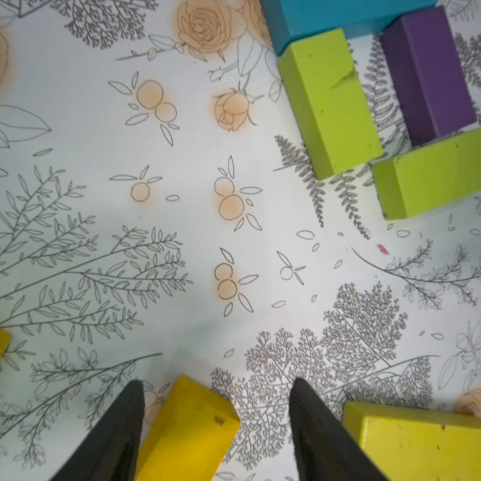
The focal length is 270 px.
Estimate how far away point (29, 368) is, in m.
0.11
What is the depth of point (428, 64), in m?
0.14
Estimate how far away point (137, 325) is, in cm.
12.1
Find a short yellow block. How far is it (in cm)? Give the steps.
Location: (191, 424)
Edge pixels: (153, 424), (221, 461)
Span in the image = √((221 - 153)² + (461 - 424)²) = 77 px
Real span ≈ 3.2 cm
Depth = focal length · real span / span in the image = 270 · 3.2 / 77 = 11.2 cm
